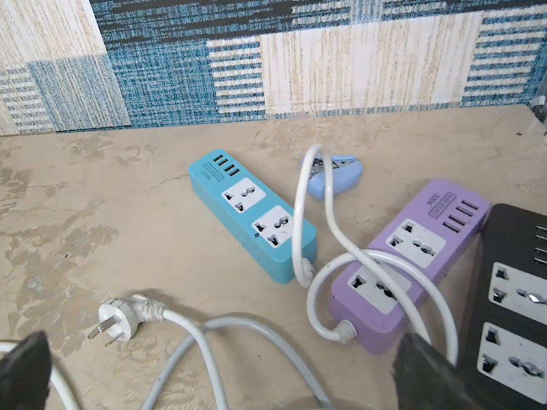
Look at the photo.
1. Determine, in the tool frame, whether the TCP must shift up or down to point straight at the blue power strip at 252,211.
down
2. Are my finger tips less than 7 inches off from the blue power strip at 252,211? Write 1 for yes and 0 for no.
0
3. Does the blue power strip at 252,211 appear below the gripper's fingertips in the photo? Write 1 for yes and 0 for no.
0
